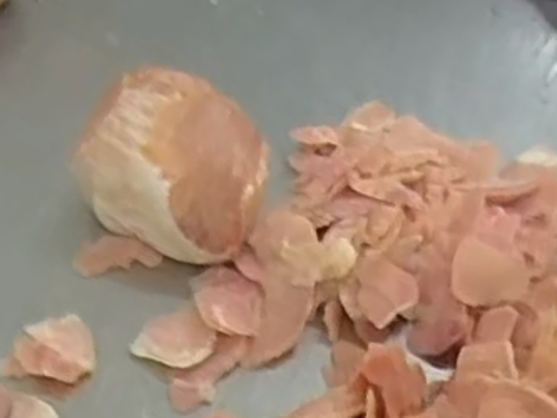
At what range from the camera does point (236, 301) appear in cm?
65.4

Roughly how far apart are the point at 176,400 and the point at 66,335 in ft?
0.29

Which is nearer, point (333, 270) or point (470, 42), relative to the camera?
point (333, 270)

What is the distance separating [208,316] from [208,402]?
0.05 m

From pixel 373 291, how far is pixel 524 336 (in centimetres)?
9.8

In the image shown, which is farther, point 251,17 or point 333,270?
point 251,17

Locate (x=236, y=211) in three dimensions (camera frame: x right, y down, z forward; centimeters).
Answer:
(-2.8, 0.2, 63.8)

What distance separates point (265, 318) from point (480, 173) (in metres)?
0.20

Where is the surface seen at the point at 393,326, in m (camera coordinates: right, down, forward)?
(0.075, 0.076, 0.625)

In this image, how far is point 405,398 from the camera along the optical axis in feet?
1.85

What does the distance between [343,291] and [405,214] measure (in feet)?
0.22

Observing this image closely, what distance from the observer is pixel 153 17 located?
0.88 metres

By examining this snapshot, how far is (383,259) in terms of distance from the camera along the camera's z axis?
0.62m

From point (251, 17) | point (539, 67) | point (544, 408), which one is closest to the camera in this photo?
point (544, 408)

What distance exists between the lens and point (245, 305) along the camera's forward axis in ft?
2.14

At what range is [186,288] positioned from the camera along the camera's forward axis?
0.67m

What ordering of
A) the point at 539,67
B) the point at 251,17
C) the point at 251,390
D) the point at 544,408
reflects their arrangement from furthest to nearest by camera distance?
the point at 251,17 → the point at 539,67 → the point at 251,390 → the point at 544,408

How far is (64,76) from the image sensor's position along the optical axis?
2.746ft

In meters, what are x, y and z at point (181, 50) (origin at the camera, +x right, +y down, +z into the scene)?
(-0.090, -0.146, 0.863)

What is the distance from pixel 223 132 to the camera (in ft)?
2.11

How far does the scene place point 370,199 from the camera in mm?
649

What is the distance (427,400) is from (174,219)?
20.1 centimetres

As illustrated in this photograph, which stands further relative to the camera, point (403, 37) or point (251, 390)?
point (403, 37)
